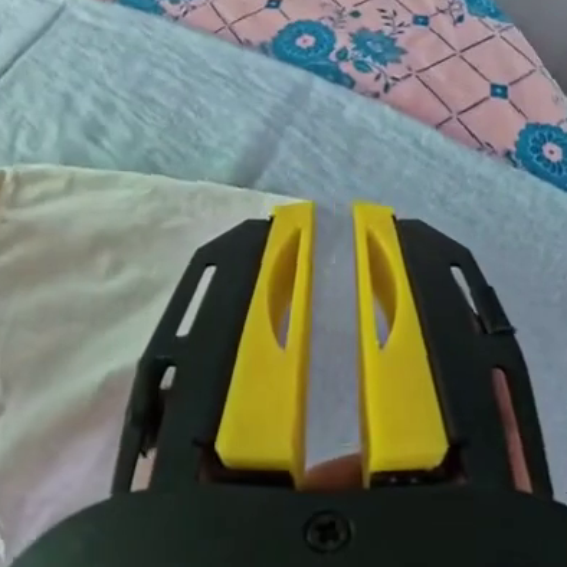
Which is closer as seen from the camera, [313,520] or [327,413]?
[313,520]

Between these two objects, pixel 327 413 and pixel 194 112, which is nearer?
pixel 327 413

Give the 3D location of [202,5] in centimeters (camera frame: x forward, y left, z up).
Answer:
(29.9, 7.9, 24.0)

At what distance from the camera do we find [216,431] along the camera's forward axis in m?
0.068

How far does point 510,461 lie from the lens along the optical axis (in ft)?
0.191

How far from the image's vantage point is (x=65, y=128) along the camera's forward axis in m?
0.281

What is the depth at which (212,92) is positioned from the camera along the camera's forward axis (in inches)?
10.34

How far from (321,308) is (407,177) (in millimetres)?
92

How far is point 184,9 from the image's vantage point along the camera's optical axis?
0.300 meters

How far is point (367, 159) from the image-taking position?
9.04 inches

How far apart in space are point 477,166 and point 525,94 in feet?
0.279

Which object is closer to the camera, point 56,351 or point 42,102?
point 56,351

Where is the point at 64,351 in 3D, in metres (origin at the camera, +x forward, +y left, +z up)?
(0.235, 0.138, -0.045)

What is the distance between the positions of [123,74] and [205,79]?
0.078m

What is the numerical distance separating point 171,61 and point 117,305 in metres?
0.189

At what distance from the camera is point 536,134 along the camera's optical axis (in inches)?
8.70

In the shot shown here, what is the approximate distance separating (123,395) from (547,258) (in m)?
0.255

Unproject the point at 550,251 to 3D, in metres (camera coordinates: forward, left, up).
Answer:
(0.196, -0.151, 0.015)

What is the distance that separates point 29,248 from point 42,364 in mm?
82

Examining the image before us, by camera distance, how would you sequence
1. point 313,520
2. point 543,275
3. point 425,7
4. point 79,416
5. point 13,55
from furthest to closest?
point 13,55 → point 425,7 → point 79,416 → point 543,275 → point 313,520

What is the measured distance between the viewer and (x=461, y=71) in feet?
0.791

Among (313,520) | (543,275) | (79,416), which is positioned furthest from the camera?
(79,416)

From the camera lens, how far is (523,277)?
0.647ft
